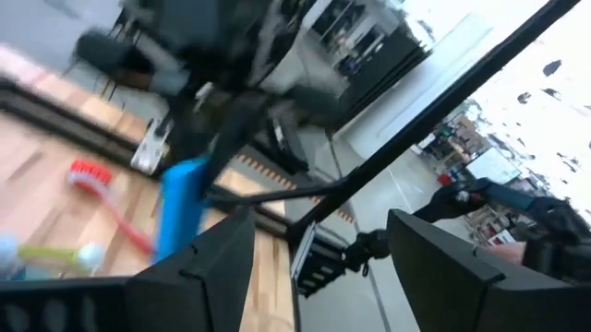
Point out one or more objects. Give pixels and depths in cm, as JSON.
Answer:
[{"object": "sponge", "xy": [180, 217], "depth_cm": 19.8}]

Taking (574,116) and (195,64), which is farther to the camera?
(574,116)

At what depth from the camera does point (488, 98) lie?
4498 mm

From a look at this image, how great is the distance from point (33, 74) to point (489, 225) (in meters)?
5.998

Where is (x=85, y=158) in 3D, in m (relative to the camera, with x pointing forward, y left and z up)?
(0.581, 0.417, 0.021)

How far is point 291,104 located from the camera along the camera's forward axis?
0.214 m

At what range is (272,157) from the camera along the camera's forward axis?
3.278ft

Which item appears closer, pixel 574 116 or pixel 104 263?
pixel 104 263

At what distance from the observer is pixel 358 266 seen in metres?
0.928

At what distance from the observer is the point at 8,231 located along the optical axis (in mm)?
424

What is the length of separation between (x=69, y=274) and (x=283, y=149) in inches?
25.48

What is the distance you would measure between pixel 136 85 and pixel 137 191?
0.458m

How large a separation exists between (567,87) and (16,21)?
542.5 cm

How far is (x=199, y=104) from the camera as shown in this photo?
0.733 ft

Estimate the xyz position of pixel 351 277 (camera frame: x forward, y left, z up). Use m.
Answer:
(2.404, -0.428, -0.874)

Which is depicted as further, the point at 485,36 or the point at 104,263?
the point at 485,36

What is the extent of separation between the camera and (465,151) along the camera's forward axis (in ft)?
15.327

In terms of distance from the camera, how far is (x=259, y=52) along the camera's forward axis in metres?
0.212
